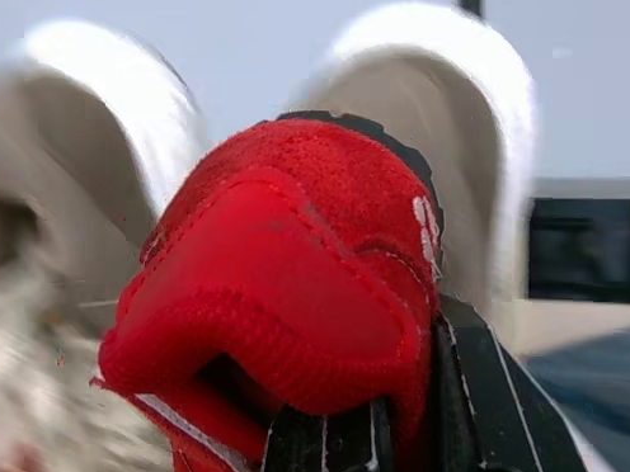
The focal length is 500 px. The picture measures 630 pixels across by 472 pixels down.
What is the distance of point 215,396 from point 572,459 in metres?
0.047

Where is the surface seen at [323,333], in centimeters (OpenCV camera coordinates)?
(0.1, 1.1, 5.7)

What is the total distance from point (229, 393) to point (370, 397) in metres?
0.021

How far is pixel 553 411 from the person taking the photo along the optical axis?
61 mm

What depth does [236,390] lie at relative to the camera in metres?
0.069

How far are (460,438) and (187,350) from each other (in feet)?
0.112

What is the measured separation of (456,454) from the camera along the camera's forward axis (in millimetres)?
58

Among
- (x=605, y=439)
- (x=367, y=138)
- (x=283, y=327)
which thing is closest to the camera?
(x=283, y=327)

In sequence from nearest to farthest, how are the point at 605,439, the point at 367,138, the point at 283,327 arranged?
the point at 283,327
the point at 367,138
the point at 605,439

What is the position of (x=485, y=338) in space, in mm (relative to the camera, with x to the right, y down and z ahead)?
(25, 15, 70)

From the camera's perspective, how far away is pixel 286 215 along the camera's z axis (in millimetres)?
62

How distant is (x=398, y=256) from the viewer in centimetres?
7.6

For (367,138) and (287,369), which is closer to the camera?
(287,369)

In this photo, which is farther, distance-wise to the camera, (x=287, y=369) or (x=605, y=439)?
(x=605, y=439)

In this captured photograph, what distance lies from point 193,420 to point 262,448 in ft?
0.035

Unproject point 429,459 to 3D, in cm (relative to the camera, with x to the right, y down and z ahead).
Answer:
(1.6, 3.2, 6.8)

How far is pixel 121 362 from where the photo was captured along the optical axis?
0.061 meters

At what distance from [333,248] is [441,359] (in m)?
0.023

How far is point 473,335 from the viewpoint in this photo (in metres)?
0.071

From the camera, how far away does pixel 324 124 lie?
0.271ft

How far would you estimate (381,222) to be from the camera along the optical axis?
0.251 ft
